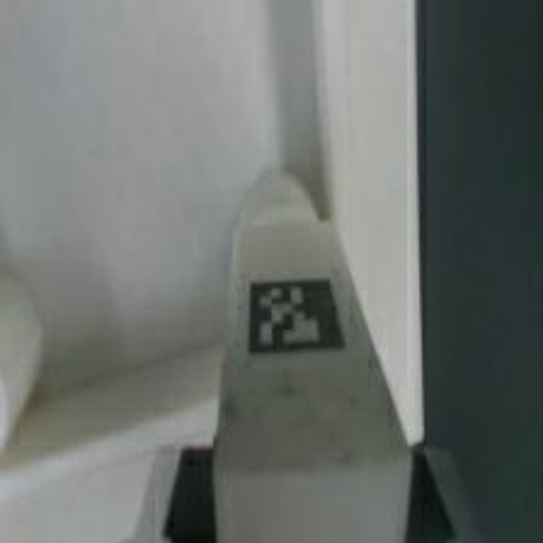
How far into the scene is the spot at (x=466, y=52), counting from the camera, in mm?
~145 mm

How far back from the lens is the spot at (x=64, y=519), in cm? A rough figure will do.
~14 cm

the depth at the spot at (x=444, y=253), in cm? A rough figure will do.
~16 cm

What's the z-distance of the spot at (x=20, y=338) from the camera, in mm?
~144 mm

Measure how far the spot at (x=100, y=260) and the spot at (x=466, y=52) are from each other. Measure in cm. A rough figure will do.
~15 cm

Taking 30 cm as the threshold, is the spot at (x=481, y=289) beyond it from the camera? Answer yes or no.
No

